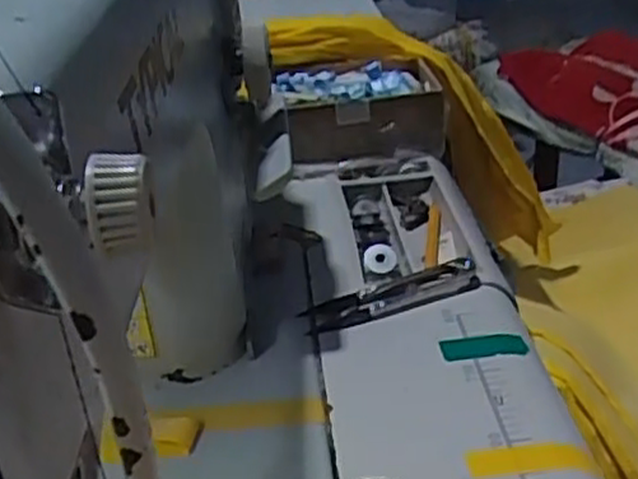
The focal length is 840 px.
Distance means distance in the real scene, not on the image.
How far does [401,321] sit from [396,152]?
8.63 inches

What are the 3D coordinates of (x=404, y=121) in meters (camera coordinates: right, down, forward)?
(0.065, -0.089, 0.634)

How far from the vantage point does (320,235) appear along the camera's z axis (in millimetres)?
549

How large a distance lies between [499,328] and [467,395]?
6.9cm

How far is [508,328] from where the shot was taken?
0.45 metres

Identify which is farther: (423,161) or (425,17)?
(425,17)

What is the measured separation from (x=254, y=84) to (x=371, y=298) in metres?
0.13

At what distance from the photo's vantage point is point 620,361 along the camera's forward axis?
76.8cm

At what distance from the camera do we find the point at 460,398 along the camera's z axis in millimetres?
393

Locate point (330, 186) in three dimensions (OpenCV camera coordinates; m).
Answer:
(0.008, -0.039, 0.618)

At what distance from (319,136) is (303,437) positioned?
295mm

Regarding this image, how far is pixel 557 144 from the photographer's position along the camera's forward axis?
1.55 metres

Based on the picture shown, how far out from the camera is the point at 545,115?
5.069ft

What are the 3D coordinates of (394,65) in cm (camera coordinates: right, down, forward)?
(6.4, -14.8, 71.2)

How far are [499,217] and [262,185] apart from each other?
1.327 ft

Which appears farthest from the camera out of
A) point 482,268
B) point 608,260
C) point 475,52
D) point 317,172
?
point 475,52

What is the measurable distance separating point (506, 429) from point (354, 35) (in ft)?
1.43

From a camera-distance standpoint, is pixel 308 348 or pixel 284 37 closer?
pixel 308 348

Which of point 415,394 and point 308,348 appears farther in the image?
point 308,348

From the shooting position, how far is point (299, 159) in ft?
2.05

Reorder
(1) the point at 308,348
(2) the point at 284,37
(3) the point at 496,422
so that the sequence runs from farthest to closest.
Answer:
(2) the point at 284,37, (1) the point at 308,348, (3) the point at 496,422

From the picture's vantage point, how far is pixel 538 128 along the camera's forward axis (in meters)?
1.56

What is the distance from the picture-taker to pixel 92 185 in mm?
118
